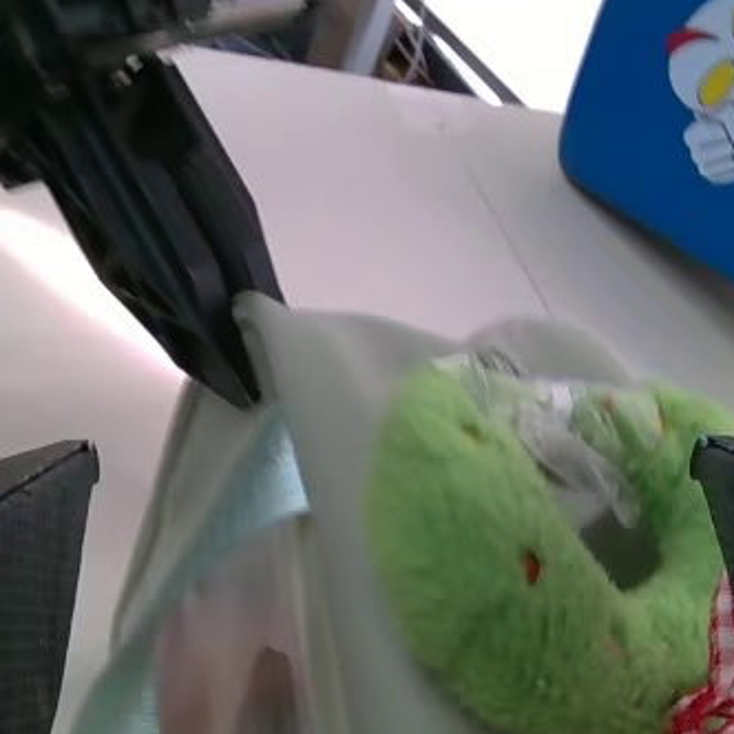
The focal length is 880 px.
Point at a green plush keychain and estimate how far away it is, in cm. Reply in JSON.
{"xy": [567, 648], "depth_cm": 10.0}
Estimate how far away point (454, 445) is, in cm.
10.7
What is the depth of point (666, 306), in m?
0.562
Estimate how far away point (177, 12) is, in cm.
17.4
